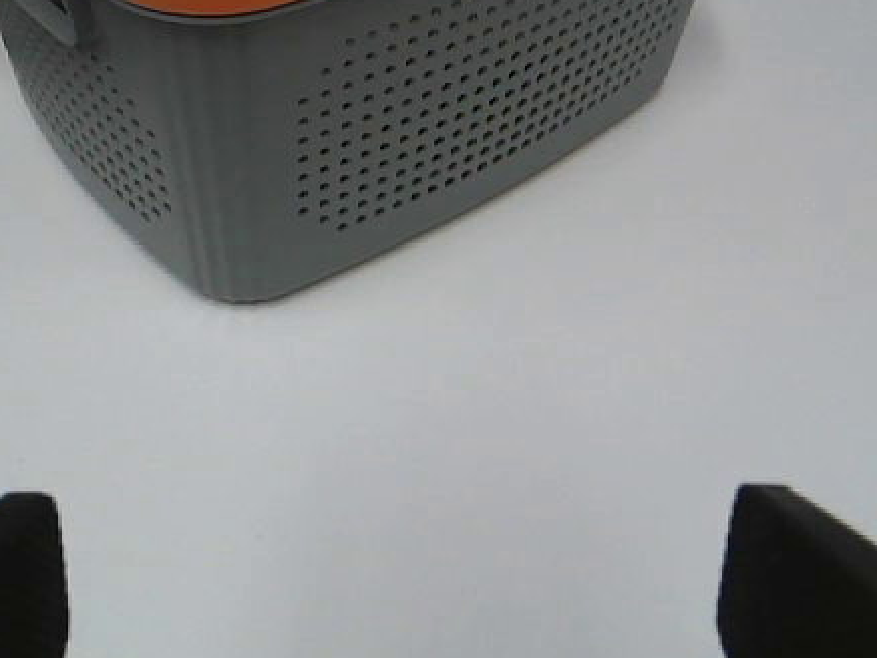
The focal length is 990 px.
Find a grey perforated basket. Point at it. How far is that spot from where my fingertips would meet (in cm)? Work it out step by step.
Where the fingertips would meet: at (391, 559), depth ≈ 12.1 cm
Grey perforated basket: at (419, 81), depth ≈ 41.9 cm
Forward = object depth - fingertip depth = 41.9 - 12.1 = 29.8 cm
Right of the fingertips ≈ 1.2 cm
Down from the fingertips ≈ -12.3 cm
Straight-line distance = √(forward² + right² + down²) = √(29.8² + 1.2² + (-12.3)²) = 32.3 cm
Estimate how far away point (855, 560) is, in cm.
9.8
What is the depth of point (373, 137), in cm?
42.5
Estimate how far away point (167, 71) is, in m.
0.360
